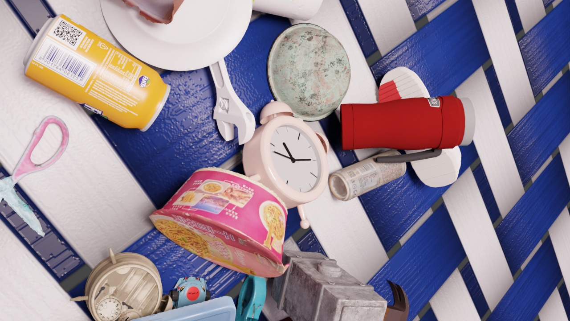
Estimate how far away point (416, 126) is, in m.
0.622
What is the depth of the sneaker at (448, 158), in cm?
76.1
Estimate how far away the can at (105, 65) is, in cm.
47.4
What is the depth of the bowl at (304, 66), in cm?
64.9
